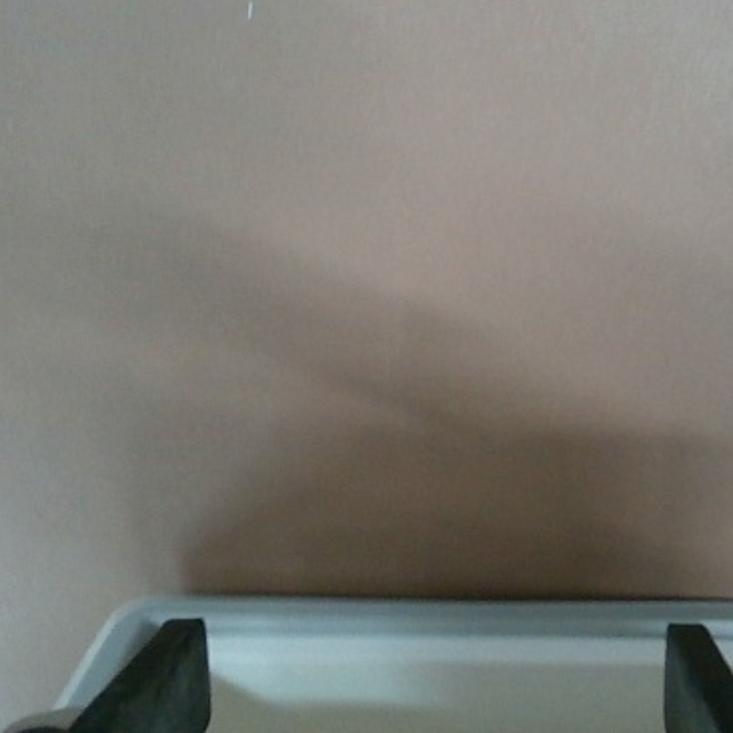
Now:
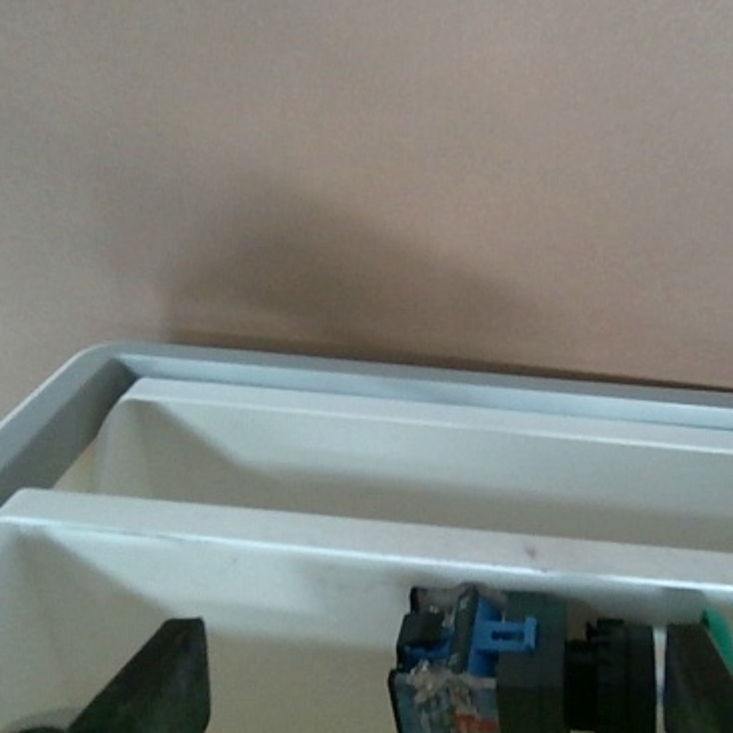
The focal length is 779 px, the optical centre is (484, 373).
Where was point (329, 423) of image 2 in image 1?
[331, 662]
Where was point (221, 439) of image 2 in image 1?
[238, 681]
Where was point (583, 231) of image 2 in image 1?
[535, 485]
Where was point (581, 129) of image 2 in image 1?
[526, 411]
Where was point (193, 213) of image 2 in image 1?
[204, 488]
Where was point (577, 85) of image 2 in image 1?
[520, 380]
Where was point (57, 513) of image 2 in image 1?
out of view
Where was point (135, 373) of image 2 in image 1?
hidden
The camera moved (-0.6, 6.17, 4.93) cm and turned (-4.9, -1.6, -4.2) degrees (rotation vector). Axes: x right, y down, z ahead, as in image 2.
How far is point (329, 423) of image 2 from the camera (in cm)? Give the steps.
Match in image 1: (331, 662)
Lens distortion: small
Corrected for the turn = (331, 662) rotated by (4.9, 1.6, 4.2) degrees = (340, 576)
Shift in y = 576 − 423 = 153 px
Pixels from centre = 576 − 373 = 203 px
Depth = (focal length × move down − pixels from centre × move ahead) ÷ shift = (779 × 6.17 − 203 × 4.93) ÷ 153 = (4806.43 − 1000.79) ÷ 153 = 3805.64 ÷ 153 = 24.9 cm
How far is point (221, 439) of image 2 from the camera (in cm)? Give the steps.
Match in image 1: (238, 681)
Lens distortion: small
Corrected for the turn = (238, 681) rotated by (4.9, 1.6, 4.2) degrees = (250, 587)
Shift in y = 587 − 439 = 148 px
Pixels from centre = 587 − 373 = 214 px
Depth = (focal length × move down − pixels from centre × move ahead) ÷ shift = (779 × 6.17 − 214 × 4.93) ÷ 148 = (4806.43 − 1055.02) ÷ 148 = 3751.41 ÷ 148 = 25.3 cm
